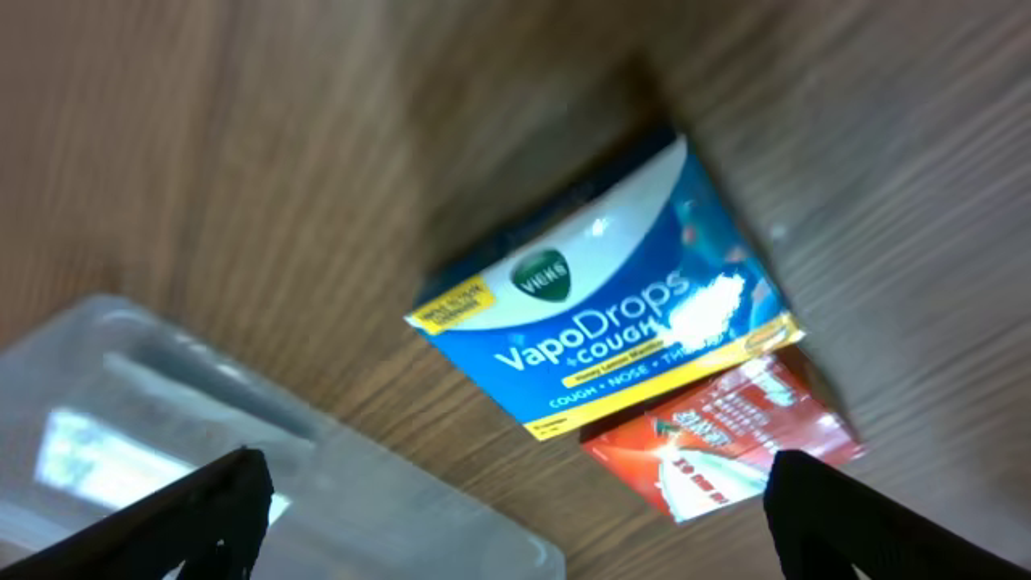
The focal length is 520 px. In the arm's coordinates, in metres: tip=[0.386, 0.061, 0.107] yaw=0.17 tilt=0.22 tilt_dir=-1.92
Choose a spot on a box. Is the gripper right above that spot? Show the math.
Box: at (614, 298)
Where the gripper would land: (542, 244)
Gap right in the picture: about 0.024 m
Gap up in the picture: about -0.017 m
Picture right, in the arm's axes = (cos(yaw), sin(yaw)) = (cos(0.17), sin(0.17)) = (0.986, 0.169)
Picture up, in the arm's axes = (-sin(yaw), cos(yaw)) = (-0.169, 0.986)
Move = gap right * picture right + gap up * picture up = 0.024 * (0.986, 0.169) + (-0.017) * (-0.169, 0.986) = (0.027, -0.013) m
Target = tip + move = (0.386, 0.061) + (0.027, -0.013) = (0.413, 0.048) m
Length of the move = sqrt(0.027^2 + (-0.013)^2) = 0.030 m
Lined up (within 0.02 m)? 0.030 >= 0.02, so no
